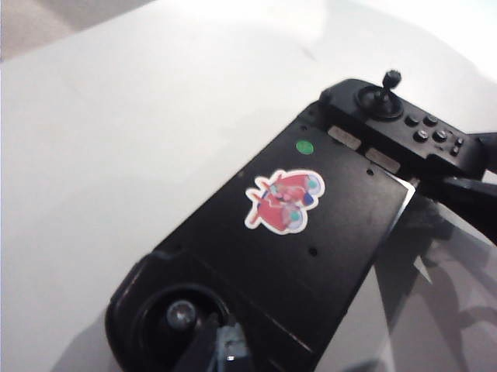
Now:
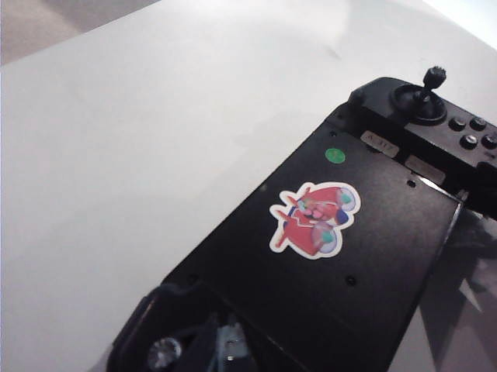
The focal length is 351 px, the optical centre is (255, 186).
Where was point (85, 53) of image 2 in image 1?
[80, 52]
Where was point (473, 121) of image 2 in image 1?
[426, 118]
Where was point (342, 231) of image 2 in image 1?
[307, 211]
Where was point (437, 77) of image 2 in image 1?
[394, 80]
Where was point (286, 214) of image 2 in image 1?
[259, 196]
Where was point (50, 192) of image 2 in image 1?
[51, 177]
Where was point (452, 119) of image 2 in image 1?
[408, 117]
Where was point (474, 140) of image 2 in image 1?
[426, 135]
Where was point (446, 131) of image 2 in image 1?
[402, 127]
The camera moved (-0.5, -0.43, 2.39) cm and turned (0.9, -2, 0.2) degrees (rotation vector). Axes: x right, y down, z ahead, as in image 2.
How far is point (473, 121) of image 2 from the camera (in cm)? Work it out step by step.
In image 1: (426, 118)
Lens distortion: small
Without the rotation = (426, 118) rotated by (-0.9, 2, -0.2) degrees = (441, 122)
Disparity in x = 441 − 473 = -32 px
Pixels from centre = 441 − 255 = 186 px
Depth = (focal length × move right − pixels from centre × move ahead) ÷ disparity = (351 × (-0.5) − 186 × 2.39) ÷ (-32) = (-175.5 − 444.54) ÷ (-32) = -620.04 ÷ (-32) = 19.4 cm
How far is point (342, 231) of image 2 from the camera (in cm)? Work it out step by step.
In image 1: (307, 211)
Lens distortion: small
Without the rotation = (307, 211) rotated by (-0.9, 2, -0.2) degrees = (320, 217)
Disparity in x = 320 − 342 = -22 px
Pixels from centre = 320 − 255 = 65 px
Depth = (focal length × move right − pixels from centre × move ahead) ÷ disparity = (351 × (-0.5) − 65 × 2.39) ÷ (-22) = (-175.5 − 155.35) ÷ (-22) = -330.85 ÷ (-22) = 15.0 cm
